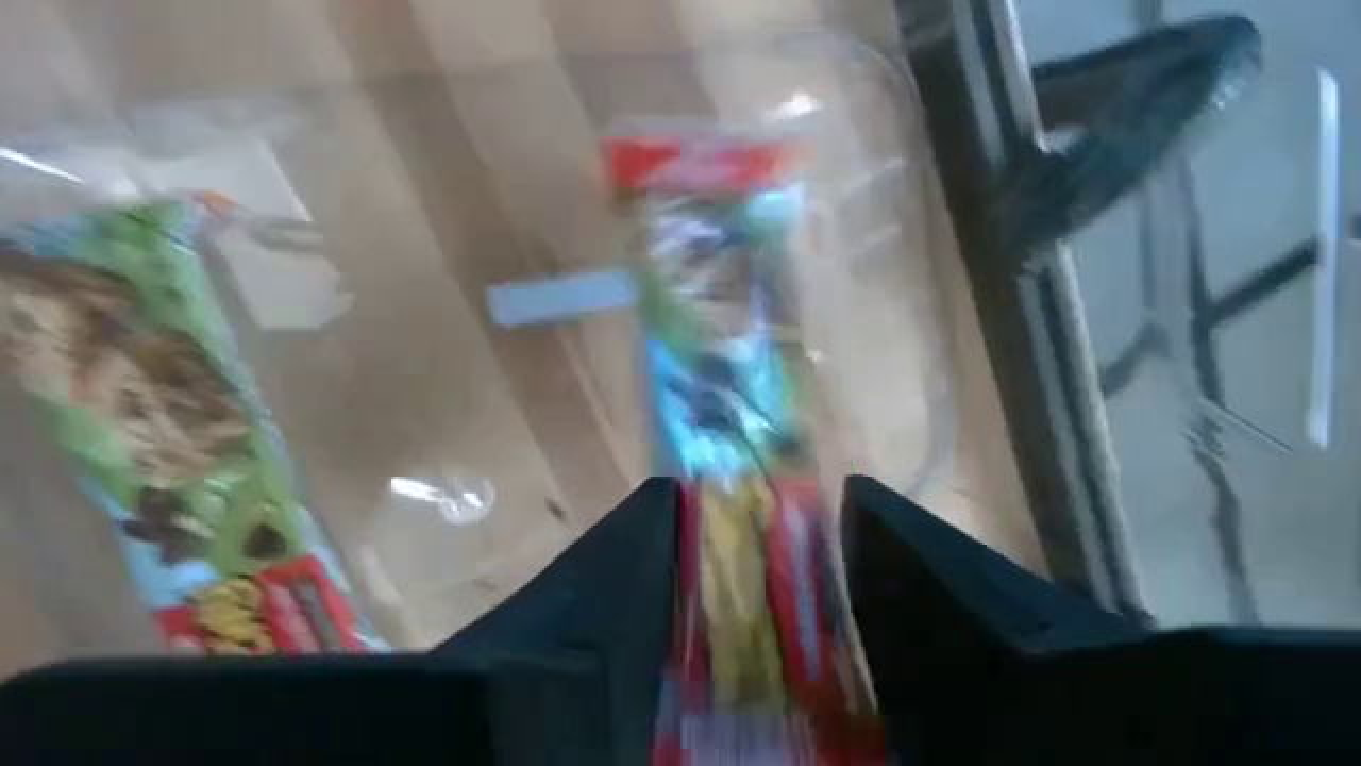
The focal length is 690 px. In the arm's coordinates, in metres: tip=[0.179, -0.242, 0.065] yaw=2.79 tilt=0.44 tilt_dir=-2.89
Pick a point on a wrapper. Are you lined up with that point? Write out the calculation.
Wrapper: at (120, 347)
Going straight down, the gripper lands at: (624, 424)
Offset right in the image ≈ -0.104 m
Offset up in the image ≈ 0.024 m
Image right, in the arm's axes = (cos(yaw), sin(yaw)) = (cos(2.79), sin(2.79)) = (-0.939, 0.344)
Image up, in the arm's axes = (-sin(yaw), cos(yaw)) = (-0.344, -0.939)
Move = offset right × image right + offset up × image up = -0.104 × (-0.939, 0.344) + 0.024 × (-0.344, -0.939) = (0.089, -0.058) m
New position = tip + move = (0.179, -0.242) + (0.089, -0.058) = (0.268, -0.300) m
Length of the move = √(0.089² + (-0.058)²) = 0.106 m
Lined up (within 0.02 m)? 0.106 ≥ 0.02, so no
